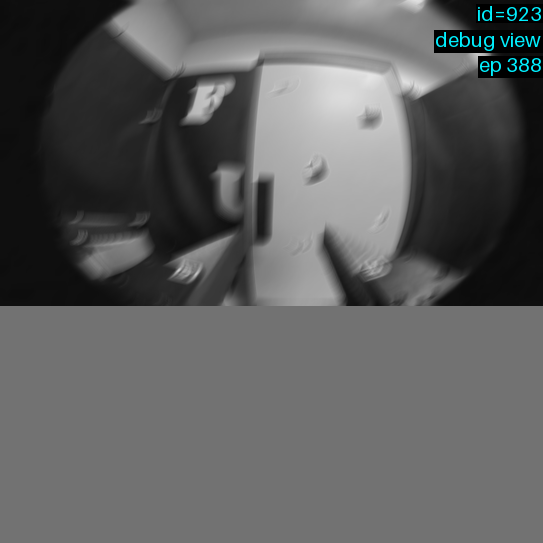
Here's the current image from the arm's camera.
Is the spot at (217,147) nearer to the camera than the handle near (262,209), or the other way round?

It looks like the handle near (262,209) is nearer.

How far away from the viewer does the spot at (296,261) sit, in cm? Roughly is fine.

Depth: 29 centimetres.

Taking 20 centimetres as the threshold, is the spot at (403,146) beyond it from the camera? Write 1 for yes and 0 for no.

1

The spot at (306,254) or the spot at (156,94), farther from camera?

Looks like the spot at (156,94).

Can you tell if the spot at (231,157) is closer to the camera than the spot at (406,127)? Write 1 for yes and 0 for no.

0

